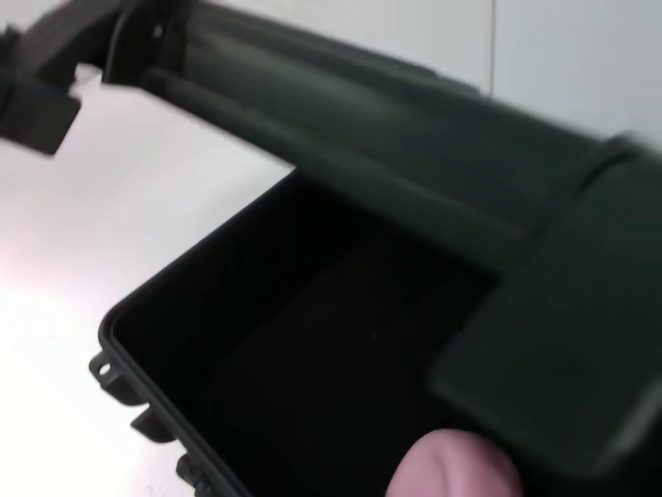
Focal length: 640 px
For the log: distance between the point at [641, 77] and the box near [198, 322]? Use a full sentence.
The segment joining the point at [641, 77] and the box near [198, 322] has a length of 31.2 centimetres.

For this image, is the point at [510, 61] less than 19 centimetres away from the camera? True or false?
False

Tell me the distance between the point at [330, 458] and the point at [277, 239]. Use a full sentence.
The Euclidean distance from the point at [330, 458] to the point at [277, 239] measures 12.5 centimetres.

